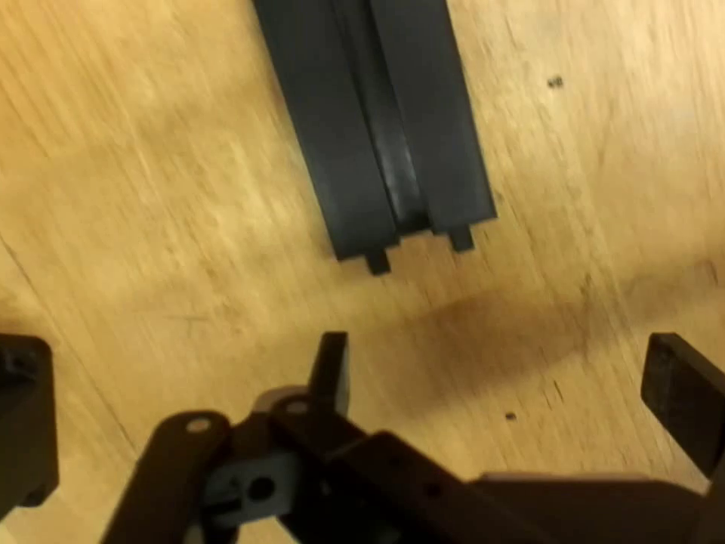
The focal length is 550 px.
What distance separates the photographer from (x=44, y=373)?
24.6cm

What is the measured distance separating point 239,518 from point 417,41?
0.16 meters

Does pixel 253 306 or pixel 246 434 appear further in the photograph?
pixel 253 306

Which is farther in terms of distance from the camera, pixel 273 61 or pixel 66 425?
pixel 66 425

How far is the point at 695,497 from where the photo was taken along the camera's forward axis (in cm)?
8.6

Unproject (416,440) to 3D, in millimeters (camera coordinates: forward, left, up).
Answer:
(252, -25, -77)

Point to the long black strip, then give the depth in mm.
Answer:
[381, 125], 208 mm

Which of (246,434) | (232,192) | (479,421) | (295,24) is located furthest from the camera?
(479,421)

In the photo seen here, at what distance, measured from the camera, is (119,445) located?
10.29 inches

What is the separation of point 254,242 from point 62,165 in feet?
0.26

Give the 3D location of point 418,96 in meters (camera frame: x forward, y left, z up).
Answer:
(0.199, -0.020, 0.063)

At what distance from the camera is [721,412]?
12.1cm

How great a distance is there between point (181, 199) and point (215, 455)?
15.0 centimetres

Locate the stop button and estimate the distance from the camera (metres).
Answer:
(0, 409), 0.225 metres

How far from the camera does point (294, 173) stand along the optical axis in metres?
0.22

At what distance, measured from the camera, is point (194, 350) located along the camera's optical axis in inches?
9.69

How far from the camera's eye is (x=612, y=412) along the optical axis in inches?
9.54

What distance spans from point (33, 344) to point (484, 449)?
0.663ft

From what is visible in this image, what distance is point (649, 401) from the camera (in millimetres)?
153
